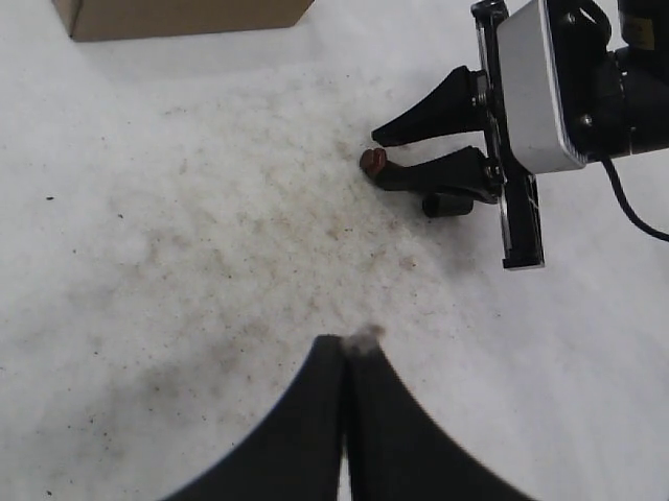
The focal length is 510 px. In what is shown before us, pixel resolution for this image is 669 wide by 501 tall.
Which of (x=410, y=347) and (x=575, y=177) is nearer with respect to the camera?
(x=410, y=347)

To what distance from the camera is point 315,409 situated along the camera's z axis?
83 mm

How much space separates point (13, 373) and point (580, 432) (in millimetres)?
332

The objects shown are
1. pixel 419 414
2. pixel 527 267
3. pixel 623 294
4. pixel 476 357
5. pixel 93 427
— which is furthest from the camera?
pixel 623 294

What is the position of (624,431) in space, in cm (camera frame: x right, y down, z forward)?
(20.5, 14.4, 36.9)

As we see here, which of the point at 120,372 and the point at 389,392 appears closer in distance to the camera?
the point at 389,392

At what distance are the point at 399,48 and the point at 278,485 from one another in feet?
1.315

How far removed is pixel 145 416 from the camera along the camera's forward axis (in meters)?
0.217

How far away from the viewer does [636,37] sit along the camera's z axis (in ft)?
0.751

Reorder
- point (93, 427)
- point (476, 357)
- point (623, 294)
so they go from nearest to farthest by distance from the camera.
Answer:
point (93, 427), point (476, 357), point (623, 294)

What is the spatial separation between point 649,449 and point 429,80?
0.321 m

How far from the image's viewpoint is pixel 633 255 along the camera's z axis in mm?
472

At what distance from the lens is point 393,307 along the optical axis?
30.8 cm

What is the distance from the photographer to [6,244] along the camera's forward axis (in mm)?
216

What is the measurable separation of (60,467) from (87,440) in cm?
1.2

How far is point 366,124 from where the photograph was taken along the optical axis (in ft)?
1.183

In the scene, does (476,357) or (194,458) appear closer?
(194,458)

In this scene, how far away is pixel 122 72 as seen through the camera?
0.908 ft

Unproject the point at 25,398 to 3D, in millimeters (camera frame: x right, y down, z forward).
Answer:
(-118, 65, 198)

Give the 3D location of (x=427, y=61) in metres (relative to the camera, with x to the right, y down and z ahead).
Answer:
(0.076, -0.139, 0.429)

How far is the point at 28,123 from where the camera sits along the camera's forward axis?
0.788 ft

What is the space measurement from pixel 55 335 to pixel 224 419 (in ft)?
0.260

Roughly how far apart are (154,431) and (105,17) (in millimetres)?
201
